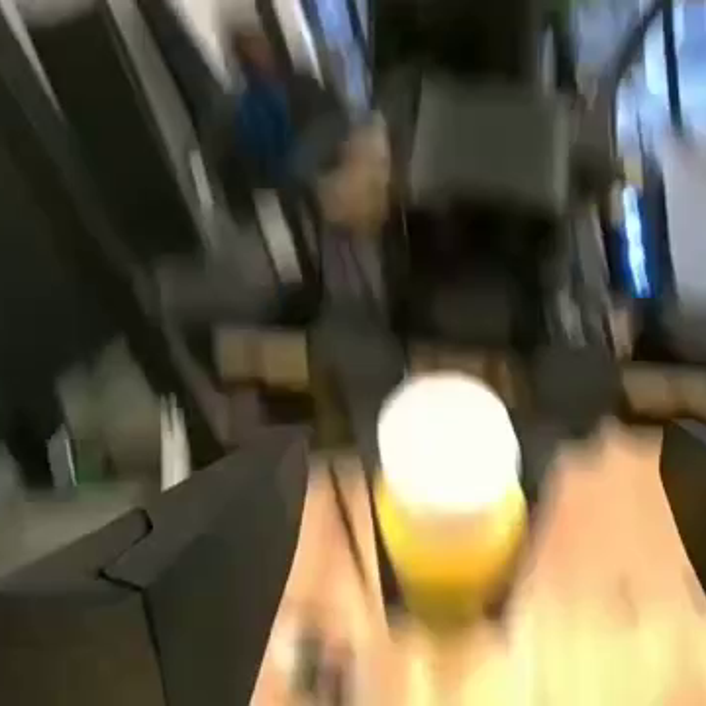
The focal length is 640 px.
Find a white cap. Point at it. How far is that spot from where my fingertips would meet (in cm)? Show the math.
Where the fingertips would meet: pixel (502, 456), depth ≈ 10.9 cm
White cap: pixel (450, 452), depth ≈ 12.5 cm
Forward = object depth - fingertip depth = 12.5 - 10.9 = 1.6 cm
Right of the fingertips ≈ -0.9 cm
Down from the fingertips ≈ 0.2 cm
Straight-line distance = √(forward² + right² + down²) = √(1.6² + (-0.9)² + 0.2²) = 1.8 cm
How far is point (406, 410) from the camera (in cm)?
13.1
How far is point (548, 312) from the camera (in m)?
0.202
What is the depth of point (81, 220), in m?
0.583
